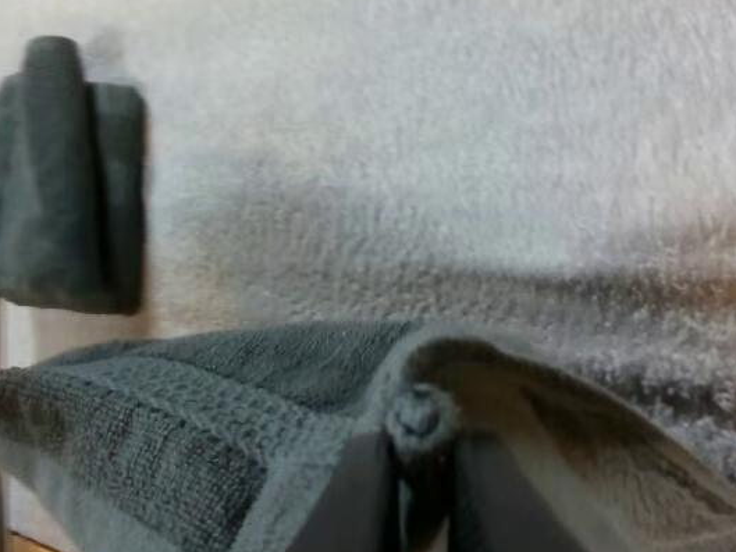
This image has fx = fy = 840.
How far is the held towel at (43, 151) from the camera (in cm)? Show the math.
Real size ~ 16.9 cm
Edges: (37, 307), (48, 36)
Size in the image = sqrt((48 - 37)**2 + (307 - 36)**2) = 271 px
Distance = focal length * real size / size in the image = 840 * 16.9 / 271 = 52.4 cm
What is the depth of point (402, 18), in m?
0.416
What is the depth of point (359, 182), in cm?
43.4
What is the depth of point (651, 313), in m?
0.334
